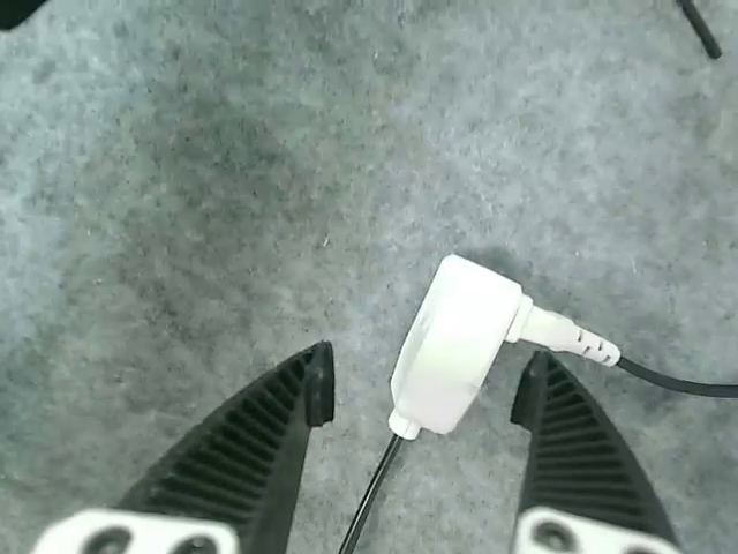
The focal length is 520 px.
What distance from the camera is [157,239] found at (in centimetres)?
17.3

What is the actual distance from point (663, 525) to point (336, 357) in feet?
0.373

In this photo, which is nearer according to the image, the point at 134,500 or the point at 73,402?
the point at 134,500

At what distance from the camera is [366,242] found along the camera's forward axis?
0.583 ft

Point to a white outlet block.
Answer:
(456, 343)

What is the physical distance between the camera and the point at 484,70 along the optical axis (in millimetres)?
179

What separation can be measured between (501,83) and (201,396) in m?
0.145

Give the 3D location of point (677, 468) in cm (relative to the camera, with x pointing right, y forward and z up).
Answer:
(10.6, 17.7, -6.6)

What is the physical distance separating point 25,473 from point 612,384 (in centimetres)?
19.8

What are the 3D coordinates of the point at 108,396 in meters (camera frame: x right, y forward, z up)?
(-0.084, 0.173, -0.041)

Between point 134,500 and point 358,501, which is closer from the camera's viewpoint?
point 134,500

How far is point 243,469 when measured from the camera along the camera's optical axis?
8.9cm

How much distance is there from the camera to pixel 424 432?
178mm

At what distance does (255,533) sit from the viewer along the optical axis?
0.077 m

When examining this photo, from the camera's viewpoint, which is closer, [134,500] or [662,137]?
[134,500]

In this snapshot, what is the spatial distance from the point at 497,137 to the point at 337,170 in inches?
2.18

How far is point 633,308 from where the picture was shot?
0.176m

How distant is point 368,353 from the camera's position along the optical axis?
177mm
